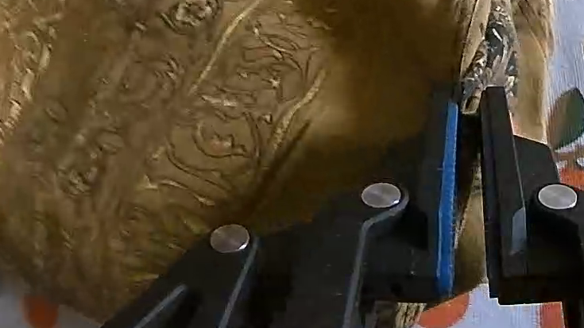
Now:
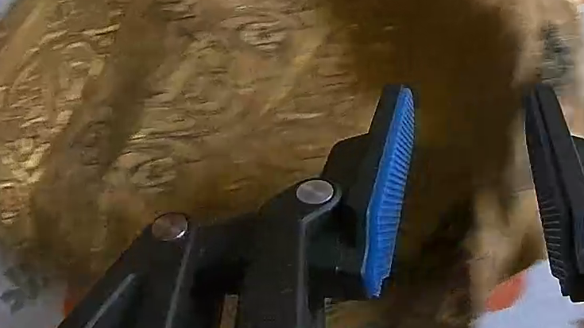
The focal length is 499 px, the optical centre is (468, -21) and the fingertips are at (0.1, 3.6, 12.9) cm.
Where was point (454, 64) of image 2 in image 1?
[393, 51]
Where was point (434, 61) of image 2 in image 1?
[374, 51]
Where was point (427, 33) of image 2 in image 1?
[370, 20]
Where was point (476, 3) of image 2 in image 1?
out of view
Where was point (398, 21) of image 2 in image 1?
[341, 7]
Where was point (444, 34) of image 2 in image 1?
[385, 17]
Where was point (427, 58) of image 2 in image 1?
[367, 47]
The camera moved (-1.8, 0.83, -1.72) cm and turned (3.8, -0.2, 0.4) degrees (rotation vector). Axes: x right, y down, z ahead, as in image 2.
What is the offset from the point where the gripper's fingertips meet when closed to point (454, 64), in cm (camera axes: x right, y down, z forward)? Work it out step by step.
Same point in image 1: (393, 51)
Lens distortion: small
Corrected for the turn = (393, 51) rotated by (-3.8, 0.2, -0.4) degrees = (395, 86)
Parallax in x = 395 - 454 = -59 px
Pixels from centre = 395 - 468 = -73 px
Depth = (focal length · move right - pixels from centre · move ahead) / parallax = (499 · (-1.8) - (-73) · (-1.72)) / (-59) = (-898.2 - 125.56) / (-59) = -1023.76 / (-59) = 17.4 cm
Right of the camera = (x - centre x) · depth / focal length = (454 - 468) · 17.4 / 499 = -0.5 cm
Down from the camera = (y - centre y) · depth / focal length = (64 - (-21)) · 17.4 / 499 = 3.0 cm
From the fingertips = (right, down, depth) - fingertips = (-0.5, 3.0, 17.4) - (0.1, 3.6, 12.9) = (-0.6, -0.6, 4.5) cm
If I closed now, would that point be between the fingertips? no
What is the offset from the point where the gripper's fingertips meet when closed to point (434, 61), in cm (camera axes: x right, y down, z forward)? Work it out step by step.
Same point in image 1: (374, 51)
Lens distortion: small
Corrected for the turn = (374, 51) rotated by (-3.8, 0.2, -0.4) degrees = (375, 86)
Parallax in x = 375 - 434 = -59 px
Pixels from centre = 375 - 468 = -93 px
Depth = (focal length · move right - pixels from centre · move ahead) / parallax = (499 · (-1.8) - (-93) · (-1.72)) / (-59) = (-898.2 - 159.96) / (-59) = -1058.16 / (-59) = 17.9 cm
Right of the camera = (x - centre x) · depth / focal length = (434 - 468) · 17.9 / 499 = -1.2 cm
Down from the camera = (y - centre y) · depth / focal length = (61 - (-21)) · 17.9 / 499 = 2.9 cm
From the fingertips = (right, down, depth) - fingertips = (-1.2, 2.9, 17.9) - (0.1, 3.6, 12.9) = (-1.3, -0.7, 5.0) cm
If I closed now, would that point be between the fingertips? no
